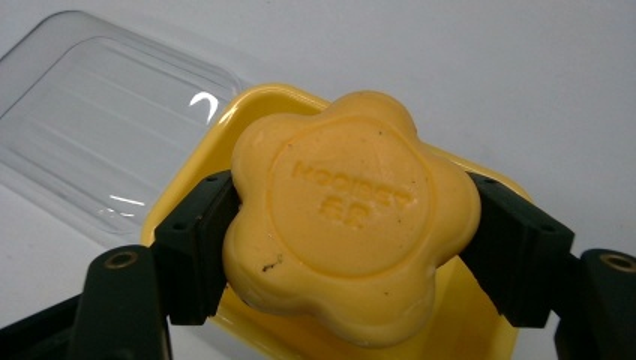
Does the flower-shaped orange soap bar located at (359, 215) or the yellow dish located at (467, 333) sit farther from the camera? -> The yellow dish
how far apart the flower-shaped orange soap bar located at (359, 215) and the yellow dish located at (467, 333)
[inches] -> 3.2 inches
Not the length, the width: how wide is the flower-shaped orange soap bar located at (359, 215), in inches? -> 2.1 inches
